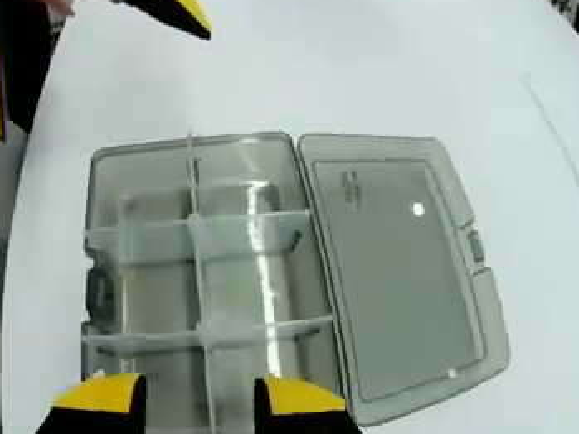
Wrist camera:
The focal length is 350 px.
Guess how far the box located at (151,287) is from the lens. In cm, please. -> Estimated at 19.0 centimetres.
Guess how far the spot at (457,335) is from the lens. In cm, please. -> Estimated at 18.6 centimetres.
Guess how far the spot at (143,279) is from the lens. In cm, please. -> Estimated at 19.2 centimetres.
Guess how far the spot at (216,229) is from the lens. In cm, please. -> Estimated at 17.0 centimetres.
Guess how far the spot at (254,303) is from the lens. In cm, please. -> Estimated at 19.7 centimetres.
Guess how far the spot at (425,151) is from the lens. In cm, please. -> Estimated at 23.5 centimetres.
